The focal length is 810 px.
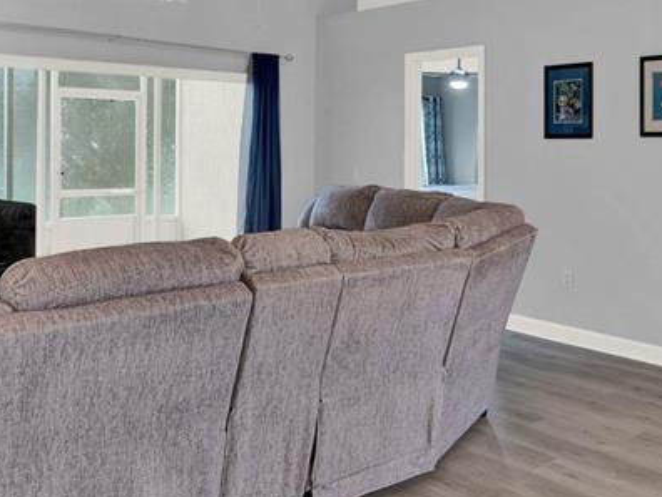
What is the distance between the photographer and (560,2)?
16.7ft

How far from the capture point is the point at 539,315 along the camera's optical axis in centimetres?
550

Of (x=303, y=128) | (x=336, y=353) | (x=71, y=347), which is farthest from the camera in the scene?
(x=303, y=128)

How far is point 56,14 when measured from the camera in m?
5.91

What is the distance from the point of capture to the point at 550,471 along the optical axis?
3.26m

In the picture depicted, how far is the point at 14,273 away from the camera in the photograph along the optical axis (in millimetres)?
2218

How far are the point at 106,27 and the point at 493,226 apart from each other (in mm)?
3930

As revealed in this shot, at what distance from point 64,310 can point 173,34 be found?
15.1ft

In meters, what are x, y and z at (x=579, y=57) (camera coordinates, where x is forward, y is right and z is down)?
(5.03, 1.63, -1.25)

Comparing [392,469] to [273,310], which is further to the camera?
[392,469]

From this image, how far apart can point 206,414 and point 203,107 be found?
6.53 meters

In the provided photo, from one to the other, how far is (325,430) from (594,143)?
117 inches

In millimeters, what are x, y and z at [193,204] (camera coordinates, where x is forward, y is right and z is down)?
(8787, -1367, -493)

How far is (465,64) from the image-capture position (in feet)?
25.5

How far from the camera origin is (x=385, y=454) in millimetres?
3131

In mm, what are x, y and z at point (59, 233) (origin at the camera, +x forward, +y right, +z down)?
(8048, -2422, -193)

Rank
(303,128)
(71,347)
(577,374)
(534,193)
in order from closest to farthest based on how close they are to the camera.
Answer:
(71,347) → (577,374) → (534,193) → (303,128)

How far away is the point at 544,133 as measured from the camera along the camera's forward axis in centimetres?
534

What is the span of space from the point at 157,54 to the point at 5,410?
4693 millimetres

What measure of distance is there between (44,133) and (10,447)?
6043 mm

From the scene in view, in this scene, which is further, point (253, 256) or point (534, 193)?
point (534, 193)

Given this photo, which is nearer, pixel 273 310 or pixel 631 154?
pixel 273 310

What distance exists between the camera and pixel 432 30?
6.12m
